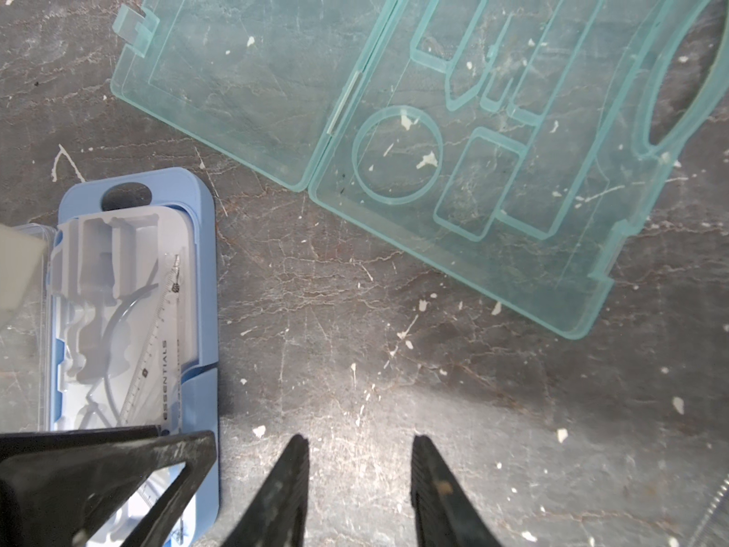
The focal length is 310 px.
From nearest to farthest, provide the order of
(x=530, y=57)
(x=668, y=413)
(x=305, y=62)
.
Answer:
(x=668, y=413) < (x=530, y=57) < (x=305, y=62)

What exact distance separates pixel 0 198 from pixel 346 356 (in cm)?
27.4

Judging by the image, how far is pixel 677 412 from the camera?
137mm

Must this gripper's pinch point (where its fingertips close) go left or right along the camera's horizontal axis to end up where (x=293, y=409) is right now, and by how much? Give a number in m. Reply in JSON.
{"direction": "left", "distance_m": 0.040}

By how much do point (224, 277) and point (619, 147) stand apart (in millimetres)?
218

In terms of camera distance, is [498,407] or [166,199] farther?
[166,199]

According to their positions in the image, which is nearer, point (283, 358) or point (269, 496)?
point (269, 496)

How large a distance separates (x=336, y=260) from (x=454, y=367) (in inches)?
3.21

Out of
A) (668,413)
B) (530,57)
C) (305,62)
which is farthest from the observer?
(305,62)

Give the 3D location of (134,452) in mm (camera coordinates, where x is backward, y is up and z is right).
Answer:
(-115, -63, -87)

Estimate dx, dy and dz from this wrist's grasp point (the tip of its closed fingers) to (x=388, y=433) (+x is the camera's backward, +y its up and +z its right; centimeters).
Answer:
(-6.4, -2.7, 1.2)

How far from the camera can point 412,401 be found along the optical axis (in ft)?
0.520

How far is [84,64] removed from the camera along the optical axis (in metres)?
0.213

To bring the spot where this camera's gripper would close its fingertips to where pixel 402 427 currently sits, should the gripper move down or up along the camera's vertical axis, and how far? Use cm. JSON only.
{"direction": "down", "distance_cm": 2.4}

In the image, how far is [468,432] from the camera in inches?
6.00

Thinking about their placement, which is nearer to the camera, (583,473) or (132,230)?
(583,473)

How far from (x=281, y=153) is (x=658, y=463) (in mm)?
235

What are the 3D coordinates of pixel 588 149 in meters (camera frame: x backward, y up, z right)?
(-0.150, 0.057, 0.110)

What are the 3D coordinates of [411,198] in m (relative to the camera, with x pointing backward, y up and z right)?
(-0.165, 0.037, 0.025)

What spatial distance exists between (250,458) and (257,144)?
0.170m

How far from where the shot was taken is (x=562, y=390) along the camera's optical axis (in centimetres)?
14.6

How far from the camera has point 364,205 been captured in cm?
16.9

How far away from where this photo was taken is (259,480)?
0.561 feet

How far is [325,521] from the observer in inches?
6.40

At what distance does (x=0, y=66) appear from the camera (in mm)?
228

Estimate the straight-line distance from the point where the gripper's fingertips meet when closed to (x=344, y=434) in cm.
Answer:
7.5

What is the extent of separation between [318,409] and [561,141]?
0.181 m
